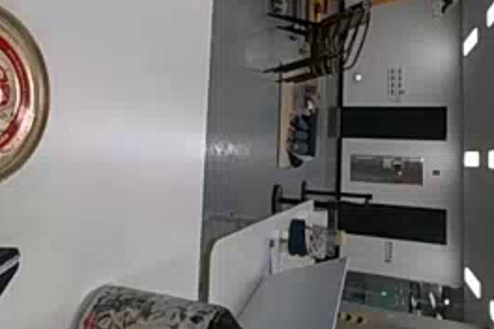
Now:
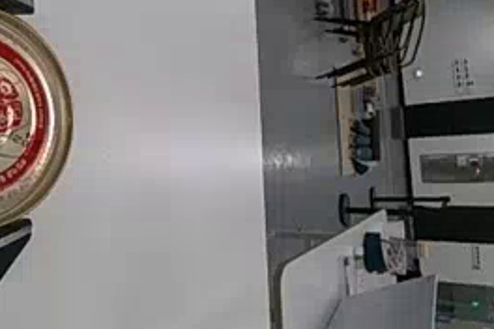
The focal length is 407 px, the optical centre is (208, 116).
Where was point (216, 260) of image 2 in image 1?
[157, 221]
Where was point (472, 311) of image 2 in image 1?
[381, 299]
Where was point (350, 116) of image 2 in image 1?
[291, 111]
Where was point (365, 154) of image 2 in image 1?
[302, 148]
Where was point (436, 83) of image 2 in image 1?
[372, 88]
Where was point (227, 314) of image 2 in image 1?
[162, 269]
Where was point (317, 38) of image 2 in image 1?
[268, 33]
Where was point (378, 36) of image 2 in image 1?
[325, 38]
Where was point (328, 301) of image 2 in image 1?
[252, 277]
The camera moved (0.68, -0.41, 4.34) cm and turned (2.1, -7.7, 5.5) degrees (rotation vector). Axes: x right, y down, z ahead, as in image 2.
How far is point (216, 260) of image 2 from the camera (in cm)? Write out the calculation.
Same point in image 1: (157, 221)
Lens distortion: small
With the camera's turn undone = (157, 221) rotated by (-2.1, 7.7, -5.5) degrees = (223, 238)
Parallax in y = 238 - 260 = -22 px
Pixels from centre = 238 - 116 = 122 px
Depth = (focal length * move down - pixels from centre * move ahead) / parallax = (407 * (-0.41) - 122 * 4.34) / (-22) = (-166.87 - 529.48) / (-22) = -696.35 / (-22) = 31.7 cm
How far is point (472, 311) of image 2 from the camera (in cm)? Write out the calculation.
Same point in image 1: (381, 299)
Lens distortion: small
With the camera's turn undone = (381, 299) rotated by (-2.1, 7.7, -5.5) degrees = (473, 310)
Parallax in x = 473 - 472 = 1 px, too small to triangulate
Depth by eye ≈ 854.4 cm
